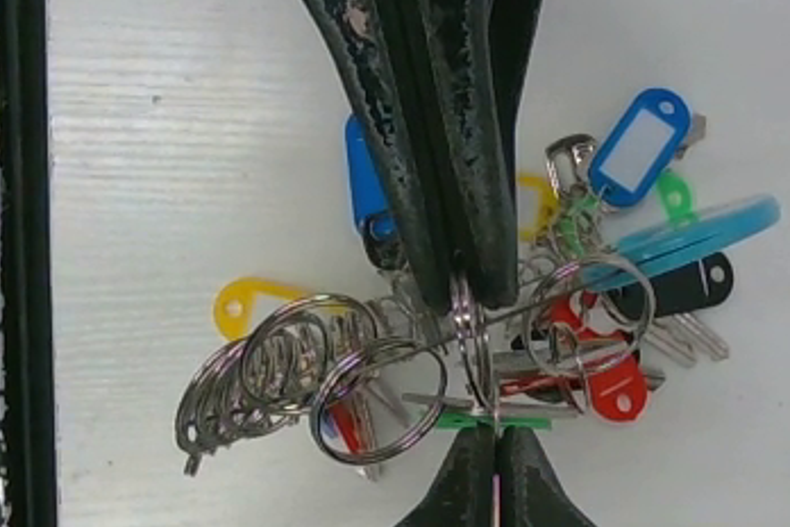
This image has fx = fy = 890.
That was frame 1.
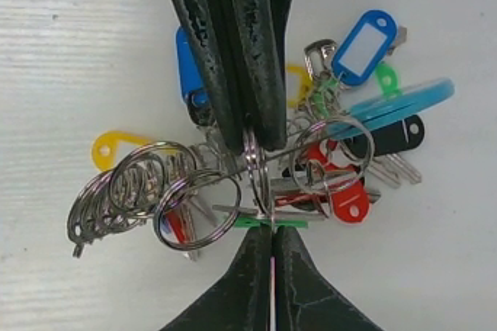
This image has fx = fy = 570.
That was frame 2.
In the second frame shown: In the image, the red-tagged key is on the right.
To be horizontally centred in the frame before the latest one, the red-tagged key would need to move left.
